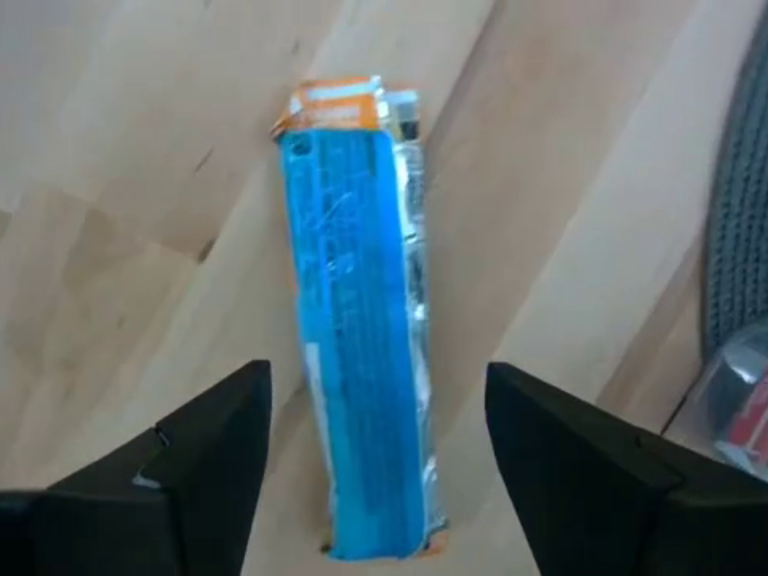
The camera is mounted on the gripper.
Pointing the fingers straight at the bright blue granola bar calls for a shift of 0.3 cm left and 0.1 cm up.
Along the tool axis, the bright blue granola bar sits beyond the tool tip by 1.6 cm.
